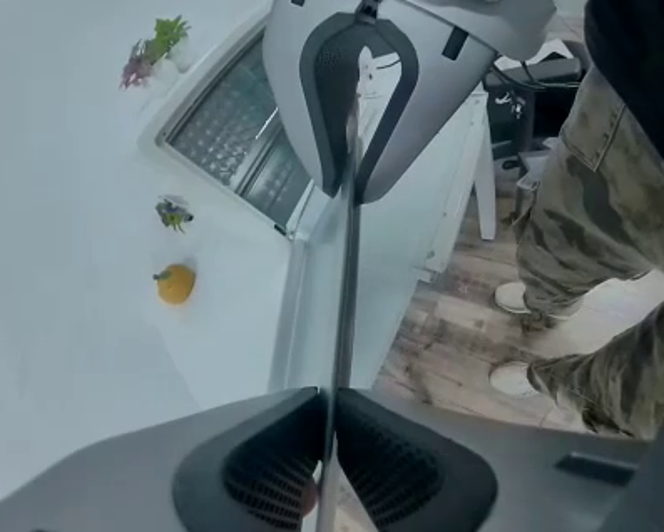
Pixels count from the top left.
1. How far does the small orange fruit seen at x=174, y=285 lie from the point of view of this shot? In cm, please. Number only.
53
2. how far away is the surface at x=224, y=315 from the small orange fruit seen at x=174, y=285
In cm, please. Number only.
20
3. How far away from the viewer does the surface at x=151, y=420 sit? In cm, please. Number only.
63
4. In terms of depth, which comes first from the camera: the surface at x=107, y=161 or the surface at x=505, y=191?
surface at x=107, y=161
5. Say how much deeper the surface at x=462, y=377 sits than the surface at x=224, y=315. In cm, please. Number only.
40
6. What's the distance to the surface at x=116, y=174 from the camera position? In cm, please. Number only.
46
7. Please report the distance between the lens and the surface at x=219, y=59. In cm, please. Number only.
23
